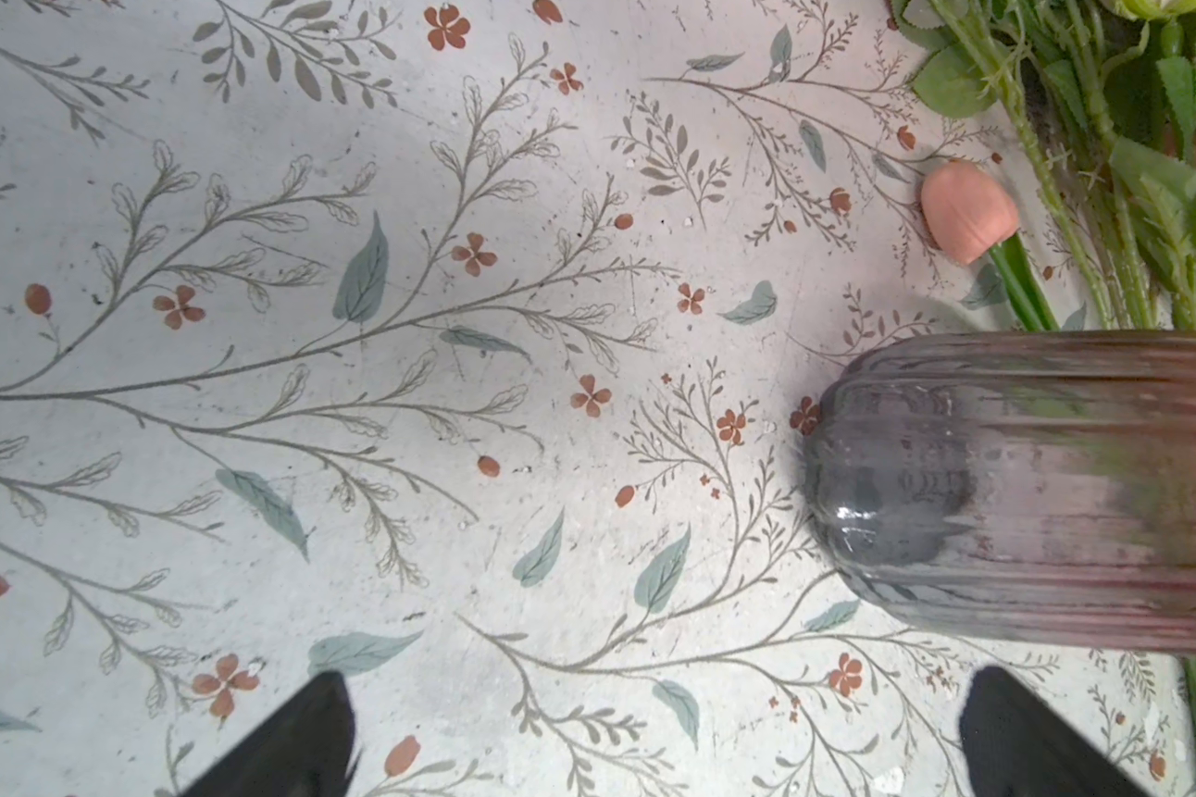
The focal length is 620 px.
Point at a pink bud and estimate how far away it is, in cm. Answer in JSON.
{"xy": [968, 206], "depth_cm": 26.5}
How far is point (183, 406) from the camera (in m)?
0.18
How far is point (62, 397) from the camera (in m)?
0.17
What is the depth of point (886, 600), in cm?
22.4
